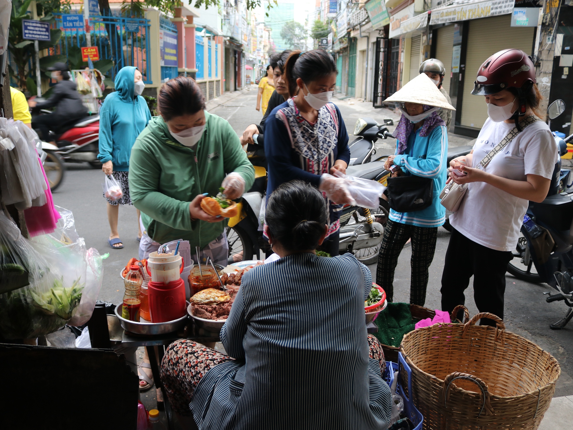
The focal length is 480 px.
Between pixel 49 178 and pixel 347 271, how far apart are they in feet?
24.0

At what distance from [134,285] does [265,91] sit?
8538 millimetres

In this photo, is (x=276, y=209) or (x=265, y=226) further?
(x=265, y=226)

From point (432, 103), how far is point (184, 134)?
160 cm

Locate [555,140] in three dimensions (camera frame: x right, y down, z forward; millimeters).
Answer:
(1400, -386, 2524)

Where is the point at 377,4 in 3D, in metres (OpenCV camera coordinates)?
(4.20, -9.77, 22.31)

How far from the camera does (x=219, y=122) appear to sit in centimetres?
250

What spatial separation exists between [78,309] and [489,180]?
217cm

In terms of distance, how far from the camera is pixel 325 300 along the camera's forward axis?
1669 mm

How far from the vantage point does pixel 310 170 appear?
269 centimetres

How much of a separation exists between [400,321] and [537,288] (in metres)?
2.16

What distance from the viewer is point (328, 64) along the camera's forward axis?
8.37ft

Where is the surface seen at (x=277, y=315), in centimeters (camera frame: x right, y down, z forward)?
(-3, 35, 164)

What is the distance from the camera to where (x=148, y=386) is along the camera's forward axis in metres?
2.78

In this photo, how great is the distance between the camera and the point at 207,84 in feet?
85.5

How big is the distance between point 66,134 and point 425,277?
308 inches

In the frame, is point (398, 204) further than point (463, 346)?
Yes

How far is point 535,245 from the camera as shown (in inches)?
144

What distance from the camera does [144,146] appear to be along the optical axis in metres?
2.33

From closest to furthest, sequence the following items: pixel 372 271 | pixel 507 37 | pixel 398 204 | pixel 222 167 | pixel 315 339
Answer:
pixel 315 339 < pixel 222 167 < pixel 398 204 < pixel 372 271 < pixel 507 37

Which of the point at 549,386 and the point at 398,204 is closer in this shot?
the point at 549,386

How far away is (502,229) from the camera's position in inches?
108

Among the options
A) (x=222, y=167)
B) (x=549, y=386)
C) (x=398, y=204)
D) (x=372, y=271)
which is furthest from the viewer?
(x=372, y=271)
